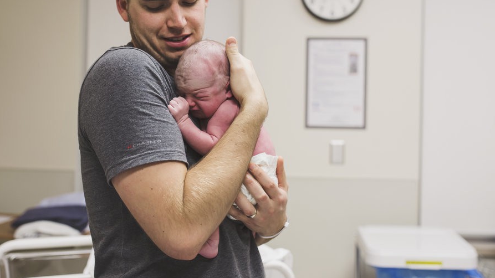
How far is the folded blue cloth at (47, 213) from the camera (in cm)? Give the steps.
Edge pixels: (14, 219), (88, 223)
Real size ≈ 36.1 cm
Size in pixels = √((88 − 14)² + (223 − 219)²) = 74 px
Focal length ≈ 480 px
Depth = focal length × real size ÷ size in pixels = 480 × 36.1 ÷ 74 = 234.2 cm
